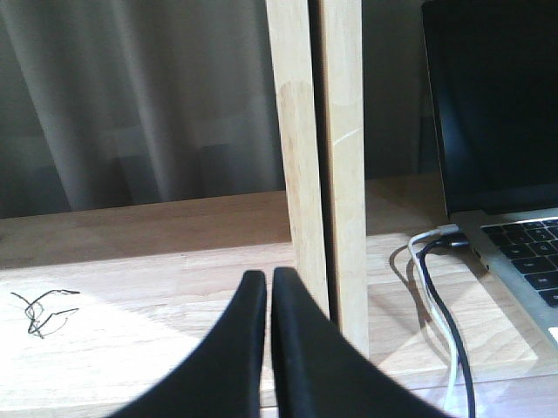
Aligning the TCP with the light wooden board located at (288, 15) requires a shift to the right.
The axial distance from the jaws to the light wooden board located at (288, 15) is 11 cm.
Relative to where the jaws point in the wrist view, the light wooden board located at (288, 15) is 7 cm up.
